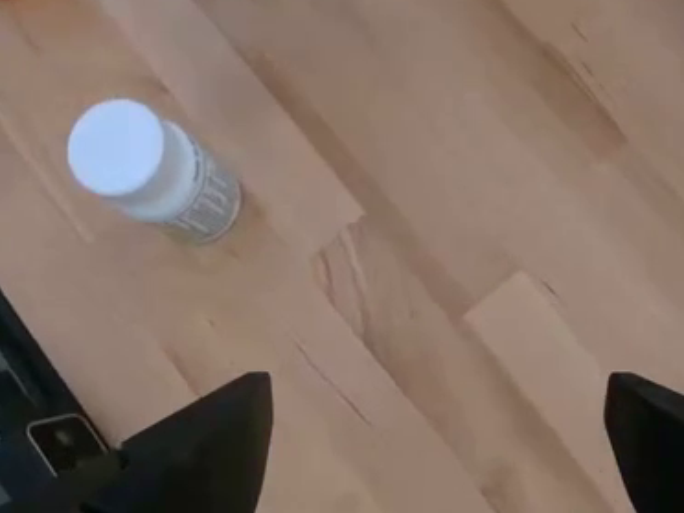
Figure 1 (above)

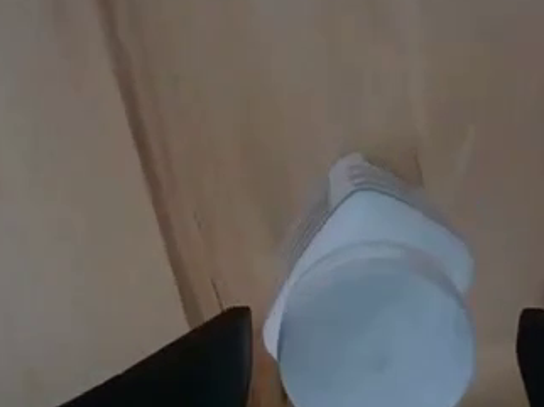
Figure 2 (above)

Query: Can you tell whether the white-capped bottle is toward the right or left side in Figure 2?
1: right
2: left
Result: 1
